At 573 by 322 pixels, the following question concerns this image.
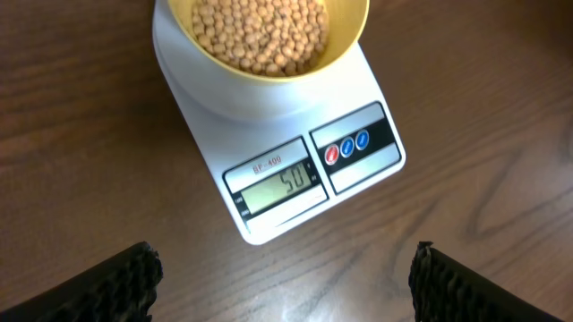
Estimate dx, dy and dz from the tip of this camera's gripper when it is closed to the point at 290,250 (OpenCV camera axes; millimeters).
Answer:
(2, 40, 144)

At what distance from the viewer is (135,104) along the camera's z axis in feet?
0.741

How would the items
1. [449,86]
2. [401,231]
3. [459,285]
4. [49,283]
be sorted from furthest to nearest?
[449,86] → [401,231] → [49,283] → [459,285]

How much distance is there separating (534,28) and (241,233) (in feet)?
1.214

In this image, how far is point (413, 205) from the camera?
0.264 m

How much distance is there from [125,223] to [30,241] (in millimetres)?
63

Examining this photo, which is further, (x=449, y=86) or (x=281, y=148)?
(x=449, y=86)

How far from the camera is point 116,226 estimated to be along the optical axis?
216mm

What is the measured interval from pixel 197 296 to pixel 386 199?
17.6 cm

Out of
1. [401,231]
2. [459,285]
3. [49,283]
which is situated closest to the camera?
[459,285]

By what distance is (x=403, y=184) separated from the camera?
0.264 meters

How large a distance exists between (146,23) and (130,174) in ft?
0.401

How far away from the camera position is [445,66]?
0.931 feet

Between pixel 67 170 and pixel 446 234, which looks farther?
pixel 446 234

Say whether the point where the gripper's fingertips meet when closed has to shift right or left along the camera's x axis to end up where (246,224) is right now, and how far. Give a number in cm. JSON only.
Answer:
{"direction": "left", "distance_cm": 3.1}

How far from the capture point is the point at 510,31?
0.303 m

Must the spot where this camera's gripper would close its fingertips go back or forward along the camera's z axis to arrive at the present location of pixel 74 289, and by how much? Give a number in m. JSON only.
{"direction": "back", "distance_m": 0.028}

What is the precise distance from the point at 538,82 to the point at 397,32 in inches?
6.62

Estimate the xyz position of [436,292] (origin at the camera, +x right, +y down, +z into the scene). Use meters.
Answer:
(0.045, 0.040, 0.088)

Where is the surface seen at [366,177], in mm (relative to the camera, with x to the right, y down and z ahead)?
(64, 14, 240)

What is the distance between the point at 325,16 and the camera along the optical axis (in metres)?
0.215

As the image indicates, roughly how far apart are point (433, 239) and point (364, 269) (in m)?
0.072

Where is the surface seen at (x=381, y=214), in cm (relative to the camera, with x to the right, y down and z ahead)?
(8.2, 4.7, 25.7)

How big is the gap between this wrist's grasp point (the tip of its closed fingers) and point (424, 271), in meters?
0.046

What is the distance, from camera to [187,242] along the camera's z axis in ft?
0.736

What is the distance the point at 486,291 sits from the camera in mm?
67
